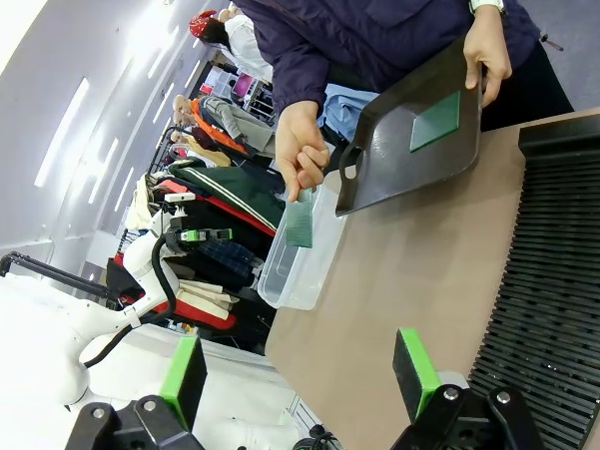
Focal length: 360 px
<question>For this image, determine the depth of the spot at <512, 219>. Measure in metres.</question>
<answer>0.44 m.</answer>
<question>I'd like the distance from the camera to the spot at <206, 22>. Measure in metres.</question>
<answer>2.14 m.</answer>
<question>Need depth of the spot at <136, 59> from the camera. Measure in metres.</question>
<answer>4.06 m.</answer>
